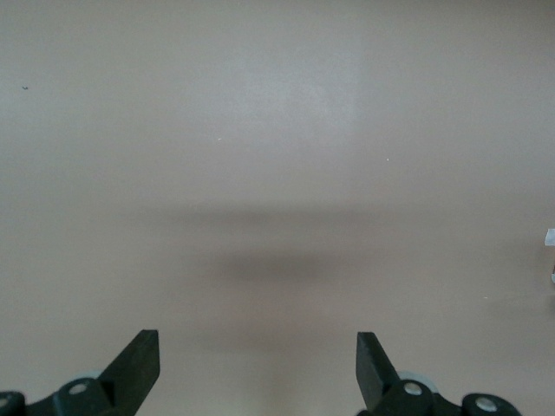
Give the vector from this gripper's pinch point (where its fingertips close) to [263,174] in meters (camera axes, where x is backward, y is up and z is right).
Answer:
(-0.386, 0.123, -0.017)

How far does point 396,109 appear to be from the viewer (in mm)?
529

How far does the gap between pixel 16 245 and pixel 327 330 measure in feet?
1.844

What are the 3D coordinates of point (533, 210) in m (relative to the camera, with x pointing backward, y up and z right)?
(-0.562, 0.003, 0.428)

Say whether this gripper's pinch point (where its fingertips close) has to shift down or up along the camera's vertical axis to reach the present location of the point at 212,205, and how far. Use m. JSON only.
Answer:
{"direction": "up", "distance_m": 0.072}

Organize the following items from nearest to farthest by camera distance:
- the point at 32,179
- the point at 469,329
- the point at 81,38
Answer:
1. the point at 81,38
2. the point at 32,179
3. the point at 469,329

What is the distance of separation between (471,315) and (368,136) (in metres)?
0.374

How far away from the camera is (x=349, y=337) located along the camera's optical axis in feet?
1.999

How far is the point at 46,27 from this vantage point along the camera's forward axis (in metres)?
0.504

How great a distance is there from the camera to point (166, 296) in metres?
0.593

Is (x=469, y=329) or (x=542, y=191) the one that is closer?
(x=542, y=191)

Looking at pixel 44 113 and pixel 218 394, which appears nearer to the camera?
pixel 44 113

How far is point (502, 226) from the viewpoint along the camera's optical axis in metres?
0.568

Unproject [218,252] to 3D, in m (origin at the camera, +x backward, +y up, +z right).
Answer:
(-0.577, -0.070, -0.105)

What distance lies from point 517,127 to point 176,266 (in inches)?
23.92

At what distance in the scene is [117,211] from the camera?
1.844 ft

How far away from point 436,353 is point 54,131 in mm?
765

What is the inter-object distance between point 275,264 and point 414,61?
0.395 meters

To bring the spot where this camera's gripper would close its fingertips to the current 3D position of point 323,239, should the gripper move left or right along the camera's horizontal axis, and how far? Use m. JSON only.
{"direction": "right", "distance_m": 0.084}

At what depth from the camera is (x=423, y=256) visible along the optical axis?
57.9cm

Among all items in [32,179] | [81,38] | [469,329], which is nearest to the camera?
[81,38]

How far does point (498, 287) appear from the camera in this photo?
0.591 metres

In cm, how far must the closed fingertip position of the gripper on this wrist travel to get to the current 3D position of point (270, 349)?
48.9

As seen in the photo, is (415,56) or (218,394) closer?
(415,56)

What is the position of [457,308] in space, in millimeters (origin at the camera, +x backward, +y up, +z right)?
(-599, -173, 318)

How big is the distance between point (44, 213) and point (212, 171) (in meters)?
0.295

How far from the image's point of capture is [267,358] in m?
0.618
